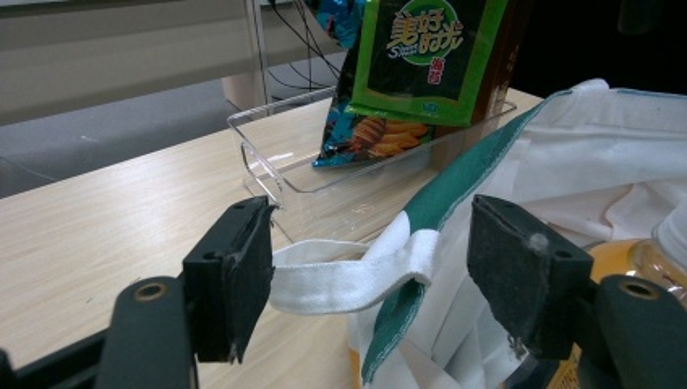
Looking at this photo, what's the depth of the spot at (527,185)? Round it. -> 10 in from the camera.
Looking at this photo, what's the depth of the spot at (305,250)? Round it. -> 10 in from the camera.
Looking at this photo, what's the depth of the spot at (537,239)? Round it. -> 3 in from the camera.
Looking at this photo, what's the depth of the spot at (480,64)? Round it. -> 12 in from the camera.
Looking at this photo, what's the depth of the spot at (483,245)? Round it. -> 4 in from the camera.
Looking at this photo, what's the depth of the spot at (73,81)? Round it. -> 48 in from the camera.
